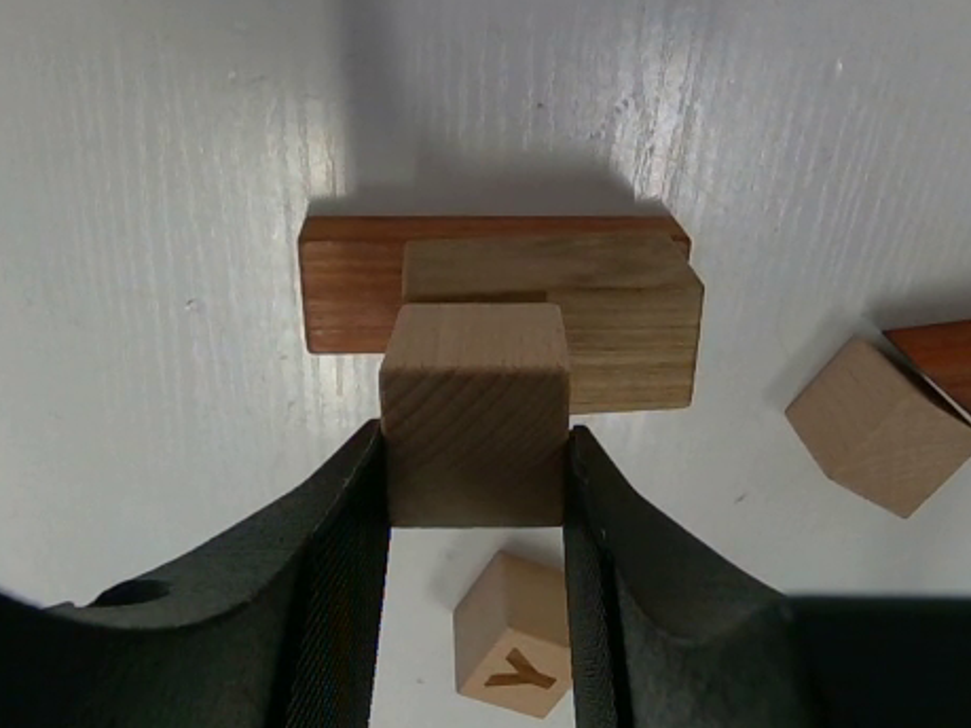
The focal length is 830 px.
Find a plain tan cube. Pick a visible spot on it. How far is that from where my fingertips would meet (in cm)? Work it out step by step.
Where the fingertips would meet: pixel (478, 438), depth ≈ 14.9 cm
Plain tan cube: pixel (878, 430), depth ≈ 20.5 cm
Ahead = object depth - fingertip depth = 20.5 - 14.9 = 5.6 cm
Right of the fingertips ≈ 9.7 cm
Down from the fingertips ≈ 0.5 cm
Straight-line distance = √(ahead² + right² + down²) = √(5.6² + 9.7² + 0.5²) = 11.2 cm
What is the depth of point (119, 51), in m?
0.17
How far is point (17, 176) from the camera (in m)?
0.18
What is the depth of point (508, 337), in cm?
14.1
